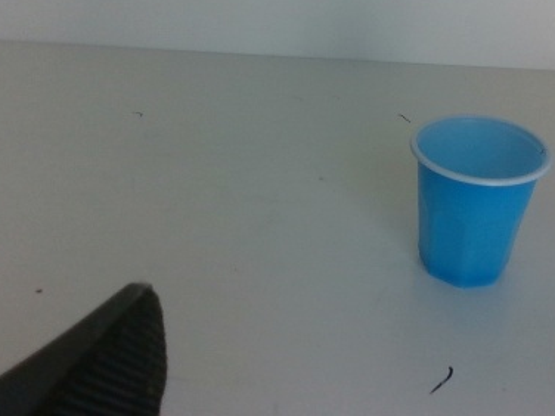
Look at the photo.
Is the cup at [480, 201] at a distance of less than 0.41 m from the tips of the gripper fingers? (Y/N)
Y.

